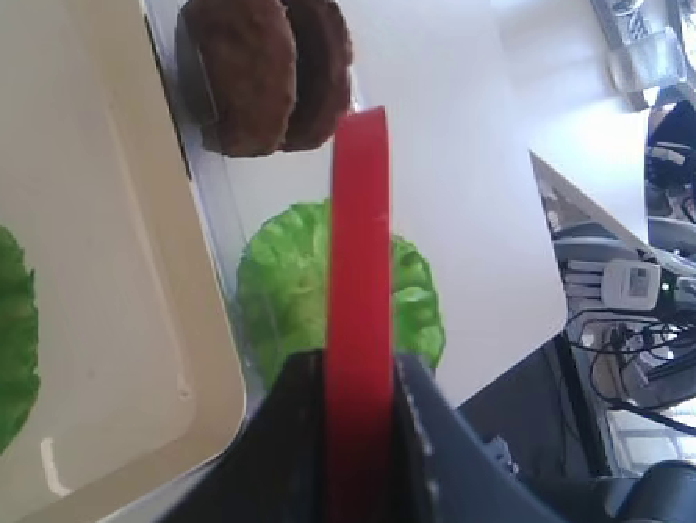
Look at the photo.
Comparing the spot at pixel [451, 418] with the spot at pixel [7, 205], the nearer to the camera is the spot at pixel [451, 418].
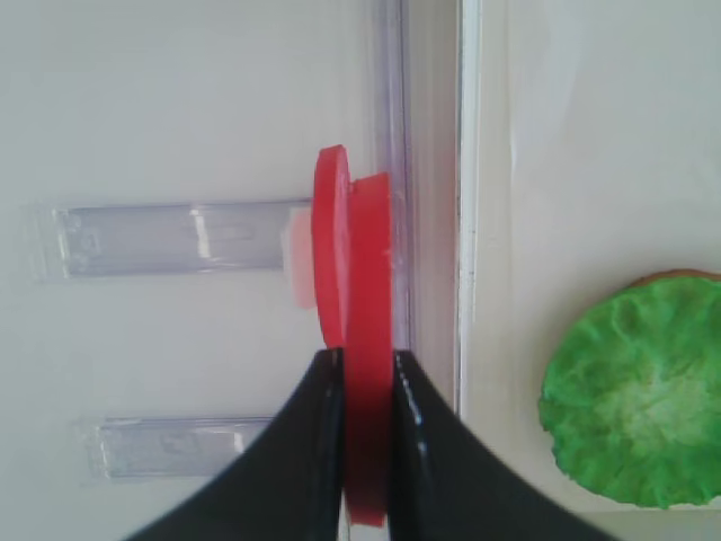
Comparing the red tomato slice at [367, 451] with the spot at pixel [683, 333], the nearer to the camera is the red tomato slice at [367, 451].
